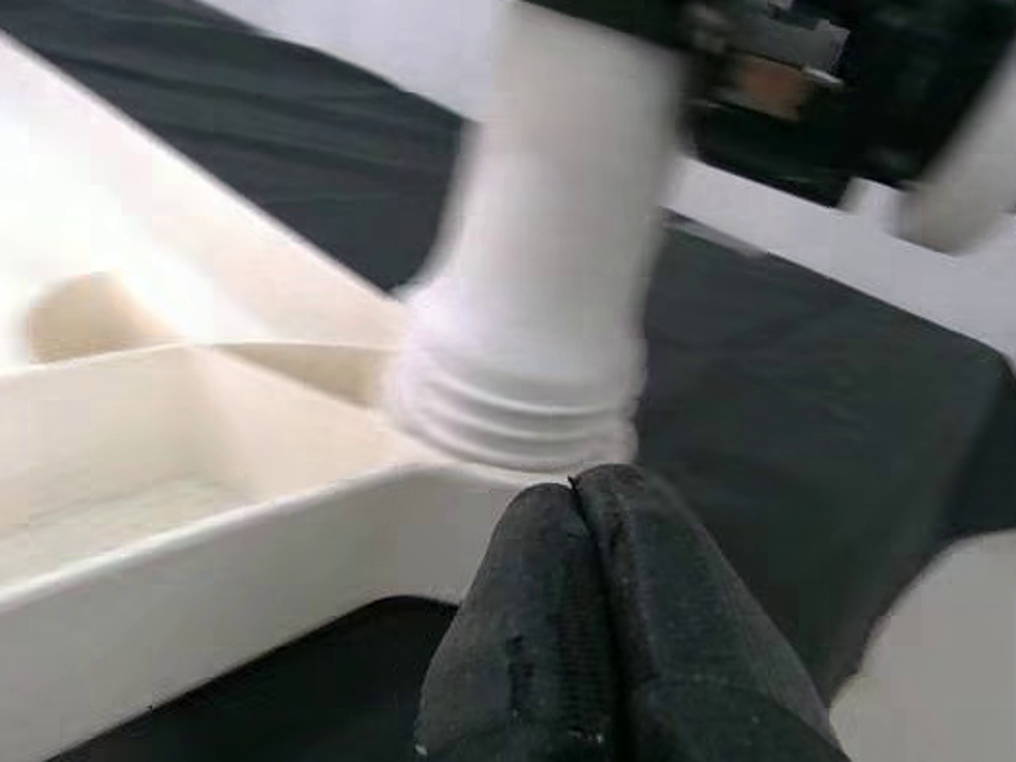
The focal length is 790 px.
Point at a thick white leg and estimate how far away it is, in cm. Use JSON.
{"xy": [524, 358], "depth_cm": 17.9}
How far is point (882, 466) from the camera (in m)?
0.333
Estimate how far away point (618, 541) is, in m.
0.077
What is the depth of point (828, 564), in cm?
26.5
